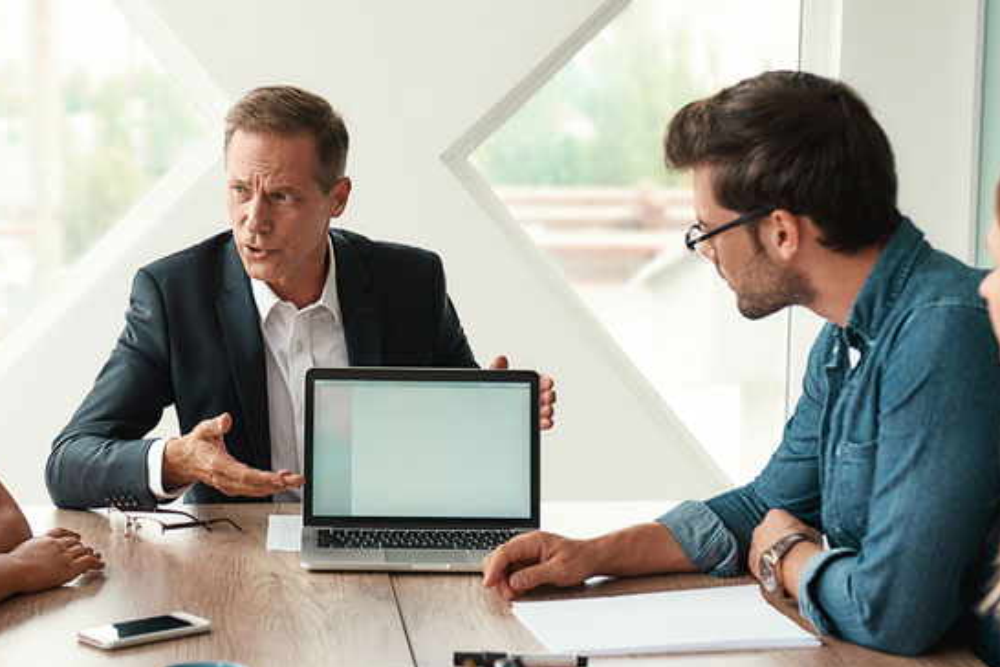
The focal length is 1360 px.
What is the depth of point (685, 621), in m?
1.721
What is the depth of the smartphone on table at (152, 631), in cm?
164.0
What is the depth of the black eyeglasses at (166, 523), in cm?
224.8
